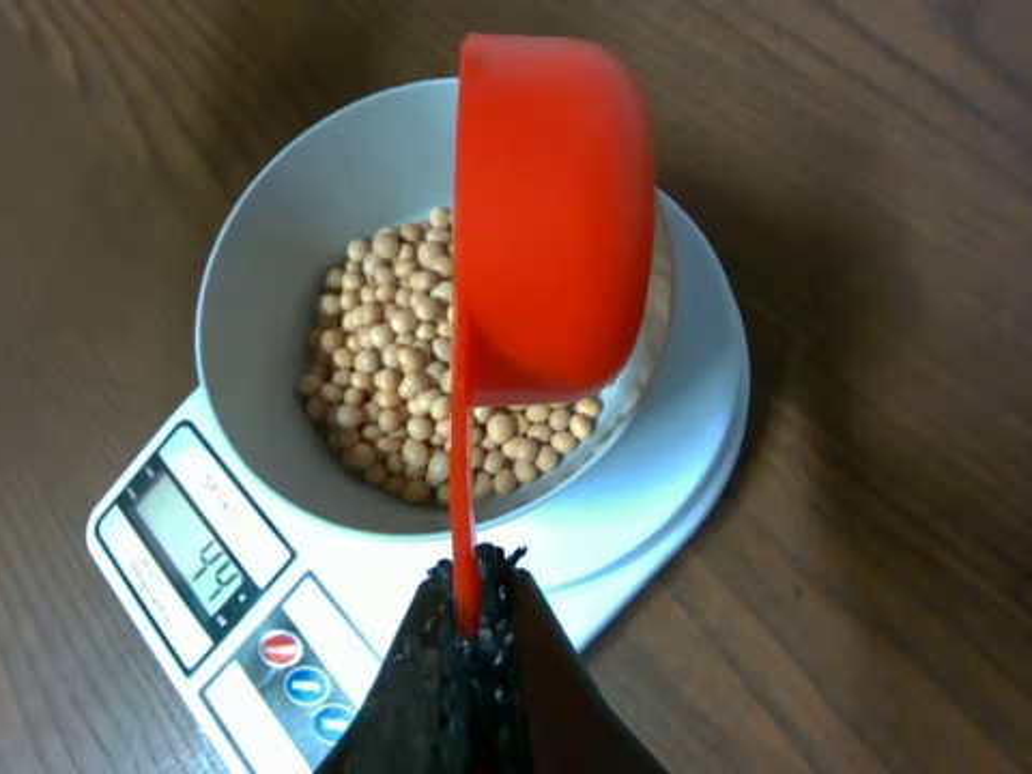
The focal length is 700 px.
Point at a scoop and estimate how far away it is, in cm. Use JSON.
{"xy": [553, 136], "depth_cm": 10.6}
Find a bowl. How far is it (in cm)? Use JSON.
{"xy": [362, 175], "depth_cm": 20.4}
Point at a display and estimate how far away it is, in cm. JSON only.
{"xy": [198, 557], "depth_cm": 23.4}
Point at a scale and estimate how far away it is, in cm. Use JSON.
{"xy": [265, 620], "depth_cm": 22.1}
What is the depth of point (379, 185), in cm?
20.8
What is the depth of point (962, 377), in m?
0.210
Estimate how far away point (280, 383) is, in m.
0.199
